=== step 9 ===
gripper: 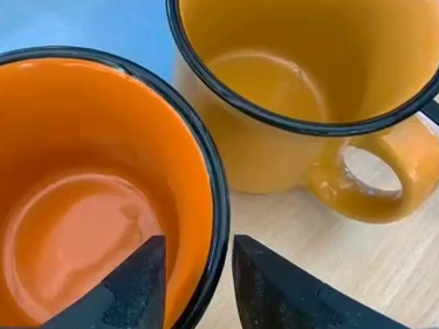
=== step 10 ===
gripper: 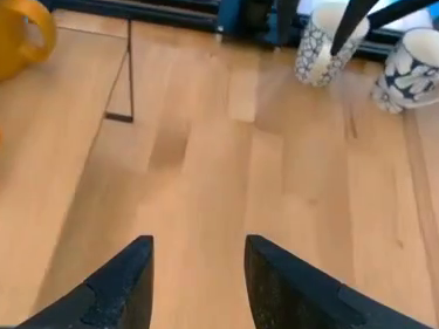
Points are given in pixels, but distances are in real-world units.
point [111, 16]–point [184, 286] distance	51.2 centimeters
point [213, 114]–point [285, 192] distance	16.5 centimeters
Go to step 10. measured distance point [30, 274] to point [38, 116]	16.5 centimeters
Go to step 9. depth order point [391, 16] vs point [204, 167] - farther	point [391, 16]
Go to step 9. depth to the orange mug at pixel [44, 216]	14.7 centimeters
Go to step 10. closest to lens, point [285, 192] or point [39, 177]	point [39, 177]
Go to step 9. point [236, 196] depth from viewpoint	22.0 centimeters
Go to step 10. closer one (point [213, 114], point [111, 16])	point [213, 114]
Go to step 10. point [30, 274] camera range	27.9 centimeters
